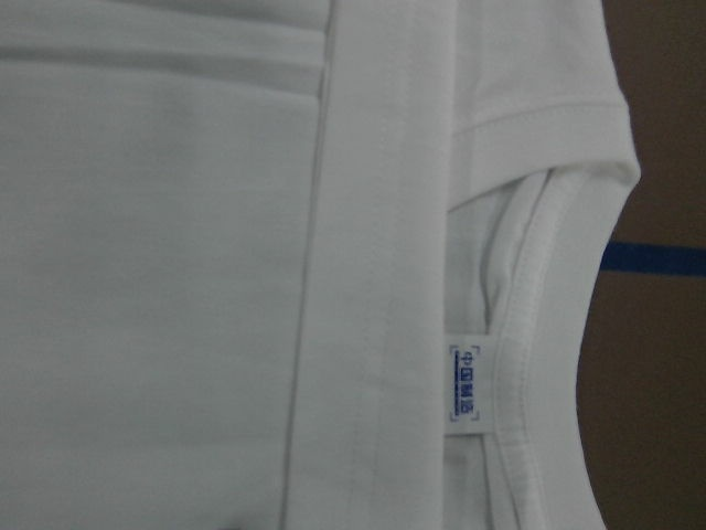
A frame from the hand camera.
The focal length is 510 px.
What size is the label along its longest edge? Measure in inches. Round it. 1 in
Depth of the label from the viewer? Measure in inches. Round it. 6 in
